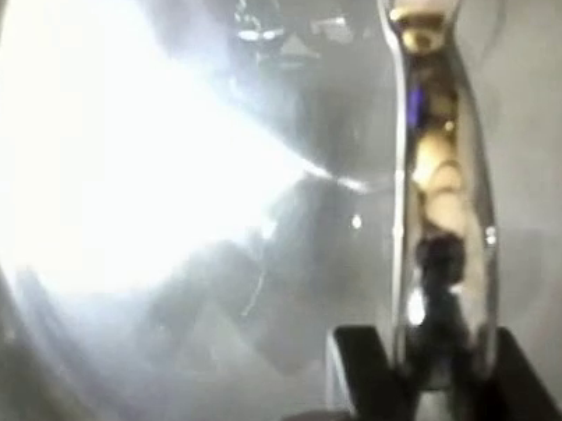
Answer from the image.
> Say which is more distant from the camera: pixel (480, 367) or pixel (76, 222).
Pixel (76, 222)
> In this picture, how far from the camera is pixel (550, 304)?
Roughly 31.5cm
> 40cm — is pixel (169, 39) closer than that to the camera? Return a boolean.
True
> camera to pixel (55, 116) distance pls
Roughly 31.5cm
> Distance from pixel (204, 382) to pixel (55, 116)?
Roughly 9.7cm
> What's the camera's distance to pixel (204, 382)?
Roughly 32.9cm
> Estimate the distance between the camera and pixel (267, 112).
Roughly 31.8cm
